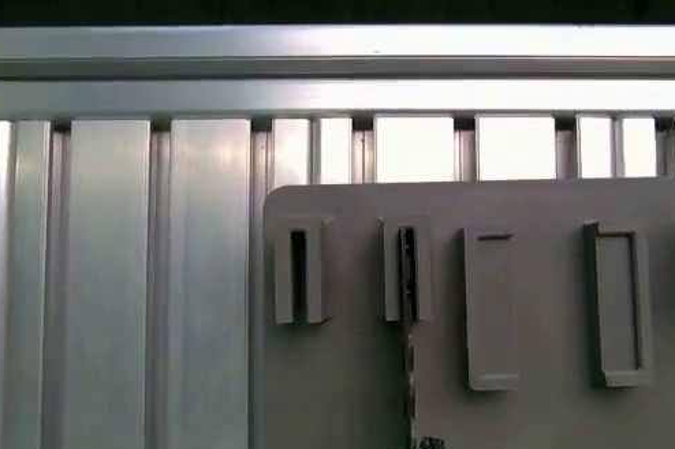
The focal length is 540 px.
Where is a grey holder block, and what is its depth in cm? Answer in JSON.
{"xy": [616, 249], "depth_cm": 19.2}
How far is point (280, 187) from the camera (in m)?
0.203
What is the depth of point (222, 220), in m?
0.207
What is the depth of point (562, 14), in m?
1.002
